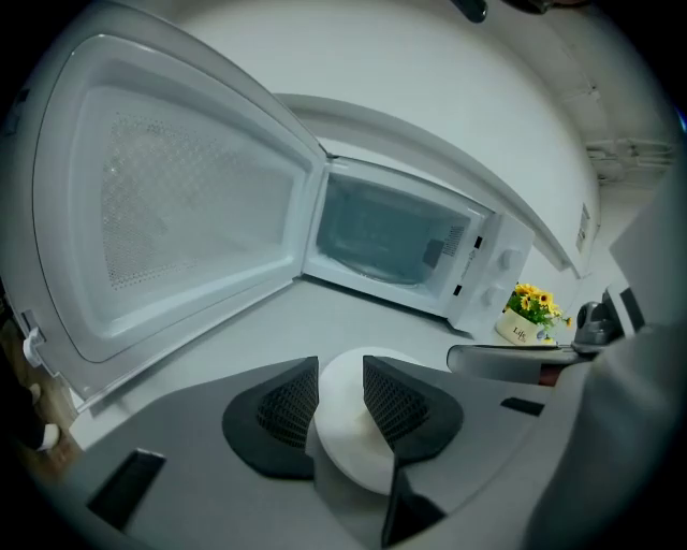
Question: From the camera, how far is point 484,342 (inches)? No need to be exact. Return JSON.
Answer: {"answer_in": 11}

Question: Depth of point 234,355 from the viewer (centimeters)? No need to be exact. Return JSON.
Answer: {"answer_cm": 14}

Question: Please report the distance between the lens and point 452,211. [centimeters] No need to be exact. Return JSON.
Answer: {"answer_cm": 25}

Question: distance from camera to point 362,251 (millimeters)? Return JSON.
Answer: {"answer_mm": 565}

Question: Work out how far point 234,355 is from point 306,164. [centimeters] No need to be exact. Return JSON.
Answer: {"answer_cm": 26}

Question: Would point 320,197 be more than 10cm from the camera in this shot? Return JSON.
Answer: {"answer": true}

